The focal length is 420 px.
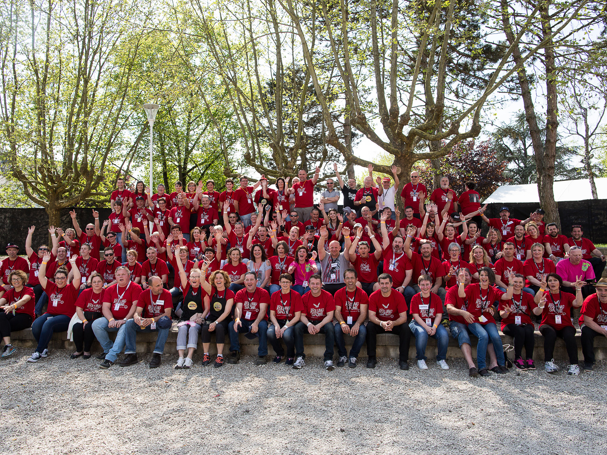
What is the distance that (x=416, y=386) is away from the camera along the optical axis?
5.03 metres

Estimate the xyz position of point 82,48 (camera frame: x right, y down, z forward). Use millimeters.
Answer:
(-6974, -5655, 13127)

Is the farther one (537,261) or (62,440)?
(537,261)

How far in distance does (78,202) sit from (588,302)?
14.4m

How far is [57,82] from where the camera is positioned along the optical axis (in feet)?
45.7

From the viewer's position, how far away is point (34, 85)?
13440 mm

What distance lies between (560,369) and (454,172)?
20.6 metres

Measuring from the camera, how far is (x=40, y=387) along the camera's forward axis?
16.5ft

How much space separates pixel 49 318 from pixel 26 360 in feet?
2.13

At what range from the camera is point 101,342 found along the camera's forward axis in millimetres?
6033

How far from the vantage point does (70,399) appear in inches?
186

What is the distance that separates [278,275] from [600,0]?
10383 mm

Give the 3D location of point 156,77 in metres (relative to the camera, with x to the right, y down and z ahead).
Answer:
(-5.24, -5.33, 14.86)

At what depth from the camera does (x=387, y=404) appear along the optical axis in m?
4.54

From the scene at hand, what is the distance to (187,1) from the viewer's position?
12954 millimetres

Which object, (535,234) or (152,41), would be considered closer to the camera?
(535,234)

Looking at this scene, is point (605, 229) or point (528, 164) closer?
point (605, 229)

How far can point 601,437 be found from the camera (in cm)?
384

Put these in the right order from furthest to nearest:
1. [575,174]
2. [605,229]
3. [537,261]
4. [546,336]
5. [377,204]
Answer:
[575,174]
[605,229]
[377,204]
[537,261]
[546,336]

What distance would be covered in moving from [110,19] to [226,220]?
29.2ft

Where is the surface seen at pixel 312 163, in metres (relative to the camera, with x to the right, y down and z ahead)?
(0.46, -3.51, 23.06)

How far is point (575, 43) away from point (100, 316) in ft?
37.3

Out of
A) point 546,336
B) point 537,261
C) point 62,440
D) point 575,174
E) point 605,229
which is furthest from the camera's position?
point 575,174
